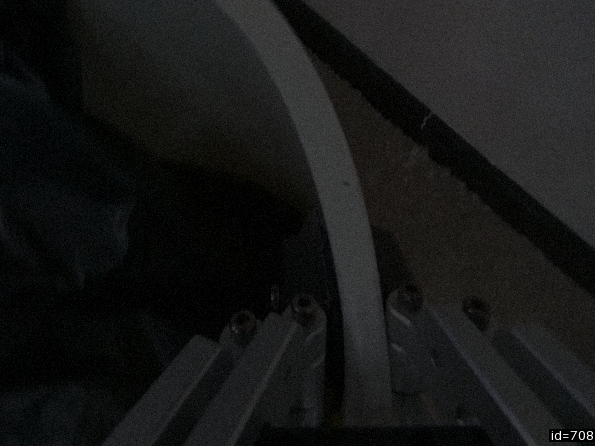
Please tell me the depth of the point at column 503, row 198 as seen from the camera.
Roughly 12.8 in.
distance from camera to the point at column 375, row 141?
Roughly 14.5 in.
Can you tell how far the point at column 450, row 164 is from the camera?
Roughly 13.4 in.
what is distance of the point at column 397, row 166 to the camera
Roughly 14.2 in.
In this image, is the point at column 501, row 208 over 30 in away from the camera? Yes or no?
No.
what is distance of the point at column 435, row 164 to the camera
Roughly 14.1 in.
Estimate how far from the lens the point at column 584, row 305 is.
Roughly 13.0 in.
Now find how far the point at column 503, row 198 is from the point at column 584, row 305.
Roughly 5.1 in.
